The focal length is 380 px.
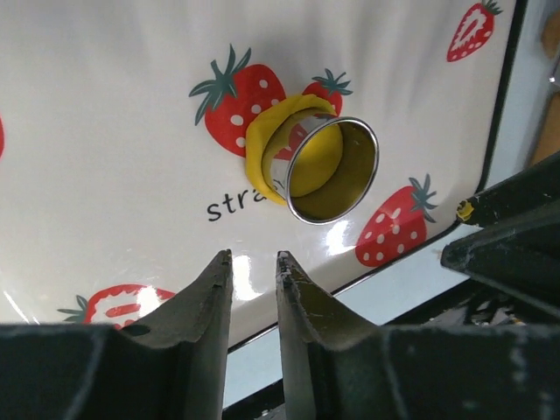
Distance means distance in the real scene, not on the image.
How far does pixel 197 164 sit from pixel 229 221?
0.144 feet

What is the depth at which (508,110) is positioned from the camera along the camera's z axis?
0.319 m

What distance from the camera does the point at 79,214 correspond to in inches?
6.91

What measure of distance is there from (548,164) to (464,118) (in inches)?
3.47

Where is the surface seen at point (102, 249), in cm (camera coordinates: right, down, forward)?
(-9.2, 2.1, 19.0)

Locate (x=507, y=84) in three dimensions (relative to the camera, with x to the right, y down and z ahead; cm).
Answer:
(17.6, -9.7, 30.1)

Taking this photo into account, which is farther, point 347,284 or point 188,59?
point 347,284

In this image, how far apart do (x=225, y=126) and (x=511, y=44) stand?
8.94 inches

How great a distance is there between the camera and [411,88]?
24.9 centimetres

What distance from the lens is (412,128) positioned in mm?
268

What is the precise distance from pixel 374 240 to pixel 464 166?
100 millimetres

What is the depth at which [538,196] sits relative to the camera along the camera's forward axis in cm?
22.0

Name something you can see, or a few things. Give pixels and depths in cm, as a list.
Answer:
- cutter (280,171): 19.8 cm
- dough (263,140): 20.2 cm

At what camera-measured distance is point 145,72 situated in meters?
0.162

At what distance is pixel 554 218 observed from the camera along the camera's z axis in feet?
0.528

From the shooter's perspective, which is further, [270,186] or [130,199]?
[270,186]

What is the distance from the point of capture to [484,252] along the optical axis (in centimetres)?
18.4

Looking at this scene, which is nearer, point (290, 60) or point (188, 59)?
point (188, 59)
